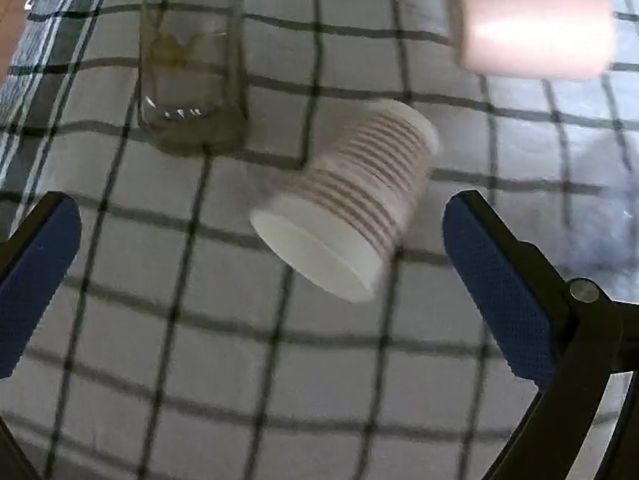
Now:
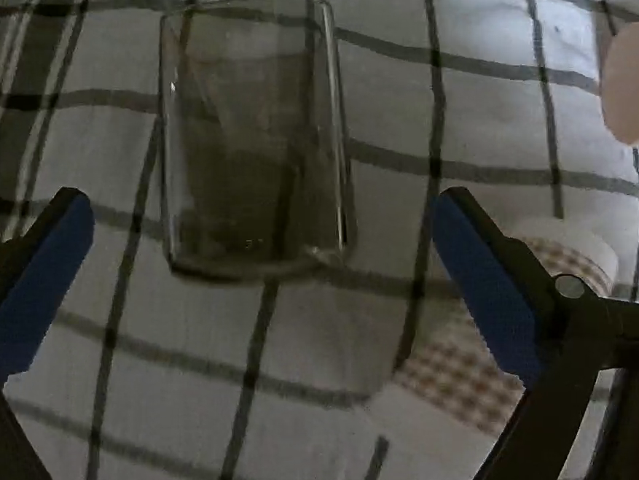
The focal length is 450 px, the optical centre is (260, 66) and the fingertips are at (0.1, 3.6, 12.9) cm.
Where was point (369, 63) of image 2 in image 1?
[271, 33]
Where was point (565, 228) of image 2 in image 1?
[393, 107]
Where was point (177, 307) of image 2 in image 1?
[148, 180]
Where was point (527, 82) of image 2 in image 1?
[386, 39]
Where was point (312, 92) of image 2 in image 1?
[234, 49]
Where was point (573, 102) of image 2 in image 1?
[425, 51]
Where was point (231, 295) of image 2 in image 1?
[182, 165]
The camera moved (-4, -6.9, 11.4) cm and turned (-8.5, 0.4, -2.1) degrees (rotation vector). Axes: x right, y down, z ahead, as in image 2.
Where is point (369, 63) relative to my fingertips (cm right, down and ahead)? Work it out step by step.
Match in image 1: (271, 33)
Lens distortion: small
Corrected for the turn = (271, 33) rotated by (8.5, -0.4, 2.1) degrees = (271, -35)
Disparity in x = 271 − 369 = -98 px
Pixels from centre = 271 − 260 = 11 px
Depth = (focal length × move right − pixels from centre × move ahead) ÷ disparity = (450 × (-4) − 11 × 11.4) ÷ (-98) = (-1800 − 125.4) ÷ (-98) = -1925.4 ÷ (-98) = 19.6 cm
Right of the camera = (x − centre x) × depth ÷ focal length = (369 − 260) × 19.6 ÷ 450 = 4.7 cm
Down from the camera = (y − centre y) × depth ÷ focal length = (63 − 66) × 19.6 ÷ 450 = -0.1 cm
Offset = (right, down, depth) − fingertips = (4.7, -0.1, 19.6) − (0.1, 3.6, 12.9) = (4.6, -3.7, 6.7) cm
Would the fingertips close on that exact spot? no
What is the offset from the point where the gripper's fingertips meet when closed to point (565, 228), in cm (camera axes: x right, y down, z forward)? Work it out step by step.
Match in image 1: (393, 107)
Lens distortion: too large to triangulate
Depth ≈ 12.2 cm
Right of the camera ≈ 10.5 cm
Down from the camera ≈ 5.6 cm
Offset = (right, down, depth) − fingertips = (10.5, 5.6, 12.2) − (0.1, 3.6, 12.9) = (10.4, 2.0, -0.7) cm
Would the fingertips close on that exact spot? no
